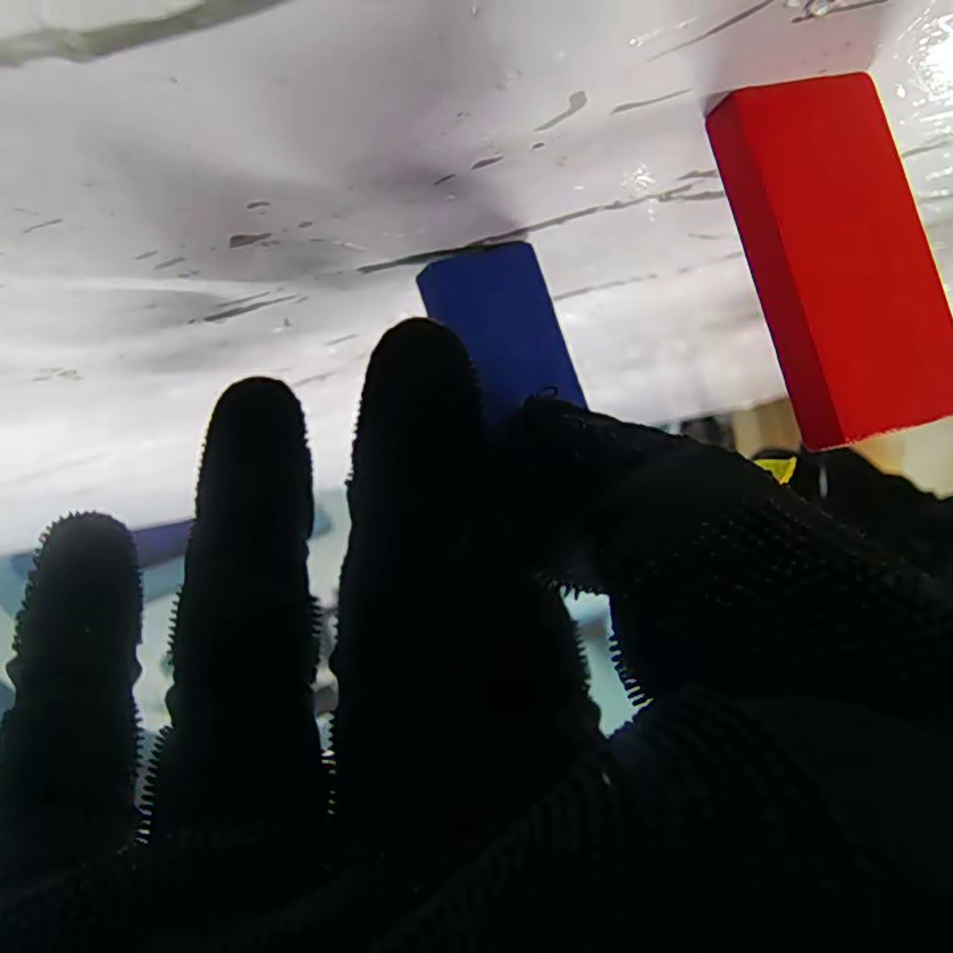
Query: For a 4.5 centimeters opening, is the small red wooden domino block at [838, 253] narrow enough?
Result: yes
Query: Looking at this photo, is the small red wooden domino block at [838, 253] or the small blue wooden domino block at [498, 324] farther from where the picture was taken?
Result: the small blue wooden domino block
